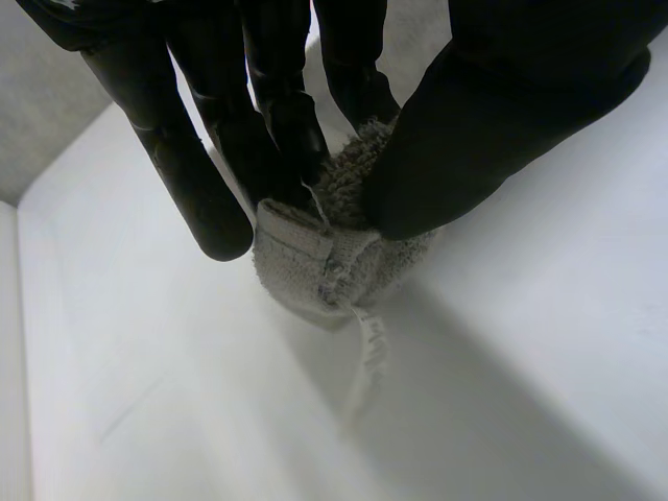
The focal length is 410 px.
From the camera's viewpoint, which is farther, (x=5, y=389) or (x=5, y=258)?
(x=5, y=258)

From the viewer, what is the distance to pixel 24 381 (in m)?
0.390

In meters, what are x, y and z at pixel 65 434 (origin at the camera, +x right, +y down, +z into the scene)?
(-0.218, 0.147, 0.329)

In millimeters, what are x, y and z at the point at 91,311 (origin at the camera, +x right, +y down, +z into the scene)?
(-239, 57, 399)

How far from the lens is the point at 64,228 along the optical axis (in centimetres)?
52.4

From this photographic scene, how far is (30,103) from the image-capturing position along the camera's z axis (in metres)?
0.604

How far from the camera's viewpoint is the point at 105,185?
1.740ft

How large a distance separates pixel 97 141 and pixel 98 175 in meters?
0.093

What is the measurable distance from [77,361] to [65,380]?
18 millimetres

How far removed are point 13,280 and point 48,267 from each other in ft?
0.164

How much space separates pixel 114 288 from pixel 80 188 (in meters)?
0.244

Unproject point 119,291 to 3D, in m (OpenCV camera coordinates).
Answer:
(-0.207, 0.036, 0.392)

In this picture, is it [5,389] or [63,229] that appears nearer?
[5,389]

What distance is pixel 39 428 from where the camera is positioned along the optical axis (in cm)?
34.8

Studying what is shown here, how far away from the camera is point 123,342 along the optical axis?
0.351 m

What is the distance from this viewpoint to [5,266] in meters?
0.508

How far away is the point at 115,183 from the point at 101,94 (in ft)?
0.729

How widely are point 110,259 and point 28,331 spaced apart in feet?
0.396

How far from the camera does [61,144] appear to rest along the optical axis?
2.127ft

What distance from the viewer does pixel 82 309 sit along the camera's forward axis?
16.09 inches
